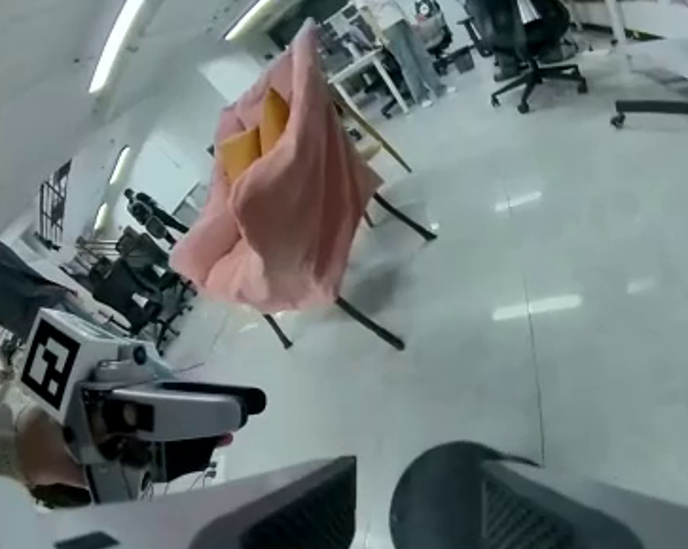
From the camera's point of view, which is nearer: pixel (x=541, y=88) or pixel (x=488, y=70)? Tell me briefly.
Pixel (x=541, y=88).

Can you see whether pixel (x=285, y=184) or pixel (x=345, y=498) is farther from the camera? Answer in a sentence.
That would be pixel (x=285, y=184).

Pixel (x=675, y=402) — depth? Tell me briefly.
261 millimetres.

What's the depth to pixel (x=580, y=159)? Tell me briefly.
Close to 852 millimetres.

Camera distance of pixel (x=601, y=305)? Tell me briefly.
Maybe 489 millimetres.

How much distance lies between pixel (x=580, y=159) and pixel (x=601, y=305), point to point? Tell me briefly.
approx 714 millimetres

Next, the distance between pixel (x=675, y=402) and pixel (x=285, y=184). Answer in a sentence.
My estimate is 921 millimetres.

